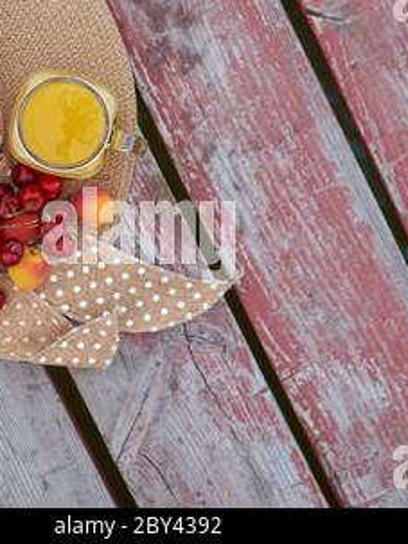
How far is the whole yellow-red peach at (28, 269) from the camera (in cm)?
176.2
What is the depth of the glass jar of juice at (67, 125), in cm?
170.4
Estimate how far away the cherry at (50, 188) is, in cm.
174.8
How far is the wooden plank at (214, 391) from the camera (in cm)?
184.1
